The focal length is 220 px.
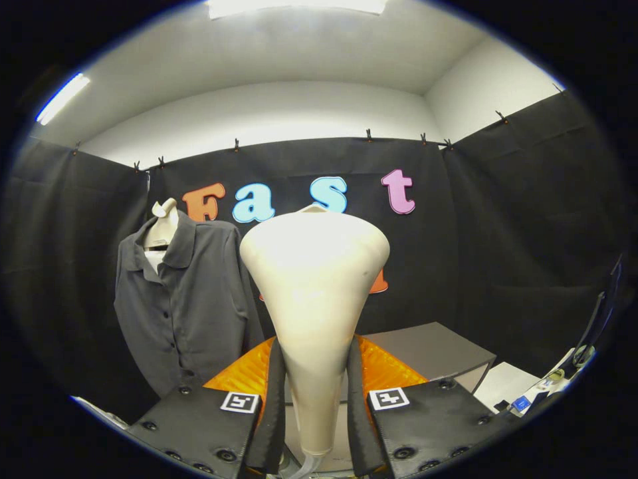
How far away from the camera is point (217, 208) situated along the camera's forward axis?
1.078 meters

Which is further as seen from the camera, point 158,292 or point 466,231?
point 466,231

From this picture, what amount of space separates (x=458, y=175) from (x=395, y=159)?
16.68 inches

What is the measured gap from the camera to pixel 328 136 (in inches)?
46.63

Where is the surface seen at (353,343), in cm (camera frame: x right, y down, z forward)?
(2.1, 7.2, 11.6)

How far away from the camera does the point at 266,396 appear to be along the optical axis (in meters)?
0.065

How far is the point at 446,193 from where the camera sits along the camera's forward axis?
3.651 ft

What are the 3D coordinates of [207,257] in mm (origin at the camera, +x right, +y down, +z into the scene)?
(-261, 45, 463)

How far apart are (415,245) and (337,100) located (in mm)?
1231

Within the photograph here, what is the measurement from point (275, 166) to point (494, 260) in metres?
1.316

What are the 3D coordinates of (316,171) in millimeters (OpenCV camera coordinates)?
(-11, -416, 1106)

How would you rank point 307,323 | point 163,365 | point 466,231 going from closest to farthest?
1. point 307,323
2. point 163,365
3. point 466,231

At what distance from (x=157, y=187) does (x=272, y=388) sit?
59.19 inches

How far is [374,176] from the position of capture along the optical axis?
1109mm

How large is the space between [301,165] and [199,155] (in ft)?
2.143

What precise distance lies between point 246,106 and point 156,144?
2.486 feet

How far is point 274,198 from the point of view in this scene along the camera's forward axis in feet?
3.577

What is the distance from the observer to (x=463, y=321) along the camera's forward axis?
1.058 metres

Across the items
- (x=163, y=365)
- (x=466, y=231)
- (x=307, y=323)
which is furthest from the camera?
(x=466, y=231)

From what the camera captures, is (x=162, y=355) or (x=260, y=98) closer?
(x=162, y=355)

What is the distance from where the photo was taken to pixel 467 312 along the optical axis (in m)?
1.035

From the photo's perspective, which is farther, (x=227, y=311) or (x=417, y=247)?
(x=417, y=247)

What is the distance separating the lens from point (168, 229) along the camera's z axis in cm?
48.3
